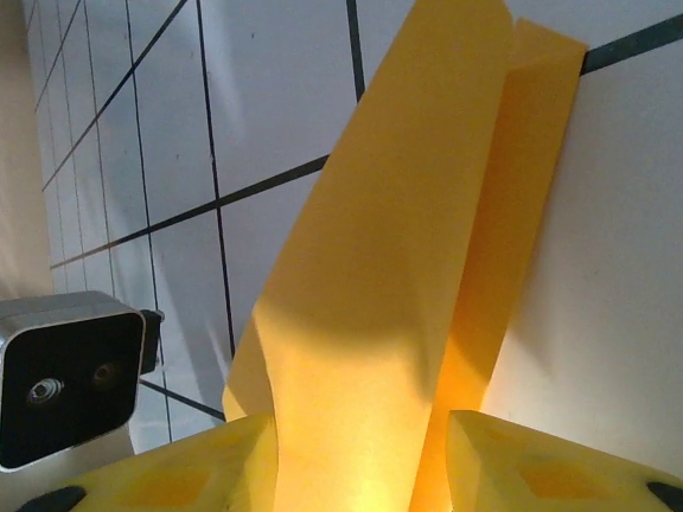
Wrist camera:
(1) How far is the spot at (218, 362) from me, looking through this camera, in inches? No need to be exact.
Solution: Looks like 9 in.
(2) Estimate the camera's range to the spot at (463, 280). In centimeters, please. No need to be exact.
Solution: About 10 cm.
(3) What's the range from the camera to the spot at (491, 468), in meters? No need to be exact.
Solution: Roughly 0.07 m from the viewpoint.
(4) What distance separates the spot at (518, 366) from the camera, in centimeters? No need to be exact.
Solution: 10 cm.
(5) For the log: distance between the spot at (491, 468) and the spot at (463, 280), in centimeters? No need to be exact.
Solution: Around 4 cm, point to point.
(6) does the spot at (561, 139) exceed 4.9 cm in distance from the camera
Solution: yes
